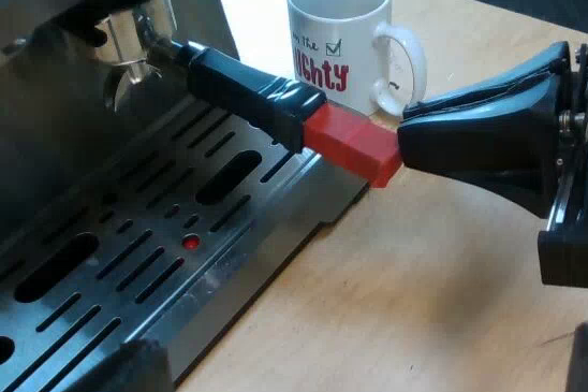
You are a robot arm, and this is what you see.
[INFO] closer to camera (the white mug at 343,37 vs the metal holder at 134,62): The metal holder.
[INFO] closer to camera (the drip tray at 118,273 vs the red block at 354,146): The red block.
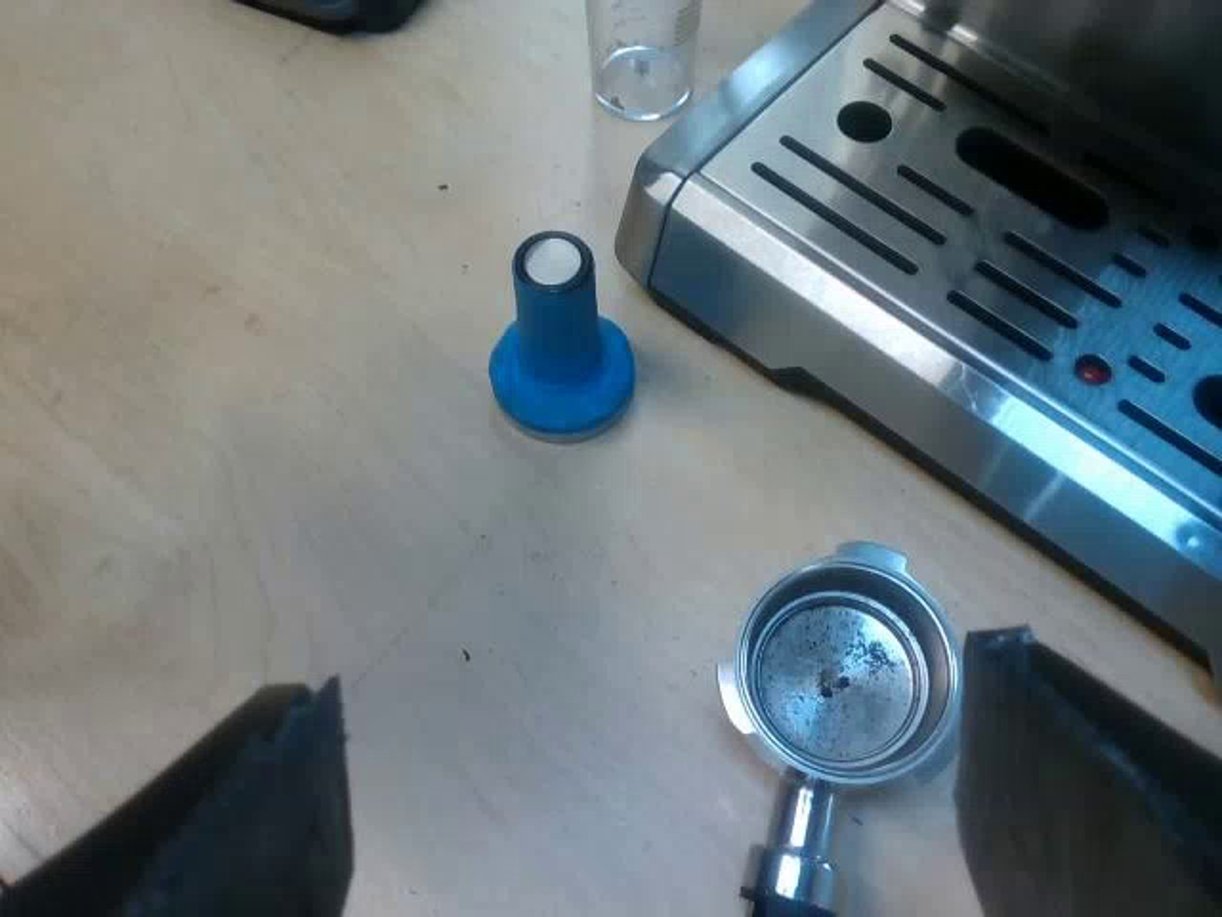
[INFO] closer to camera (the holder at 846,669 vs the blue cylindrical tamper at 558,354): The holder.
